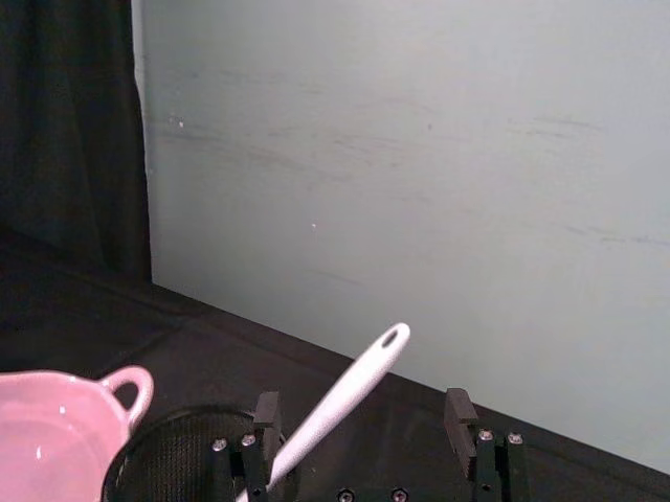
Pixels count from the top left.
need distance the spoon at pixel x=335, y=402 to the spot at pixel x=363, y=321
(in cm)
about 63.3 cm
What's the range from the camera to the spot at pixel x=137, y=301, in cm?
about 52.6 cm
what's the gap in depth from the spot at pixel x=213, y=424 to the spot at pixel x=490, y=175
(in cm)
about 39.1 cm
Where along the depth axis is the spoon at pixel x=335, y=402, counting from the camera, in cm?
about 20.2 cm
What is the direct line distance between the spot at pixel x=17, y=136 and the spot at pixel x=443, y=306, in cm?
about 81.2 cm
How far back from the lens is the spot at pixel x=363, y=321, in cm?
about 82.9 cm
